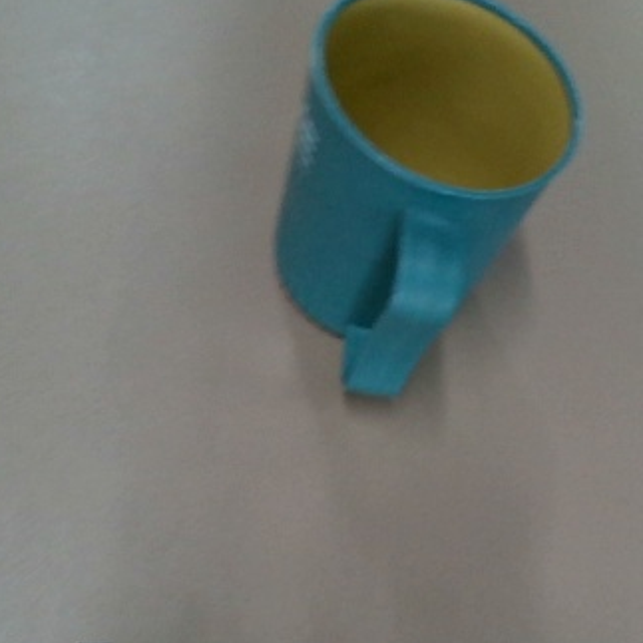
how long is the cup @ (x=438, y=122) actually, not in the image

About 115 mm, I think.

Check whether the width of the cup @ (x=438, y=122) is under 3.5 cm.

nope

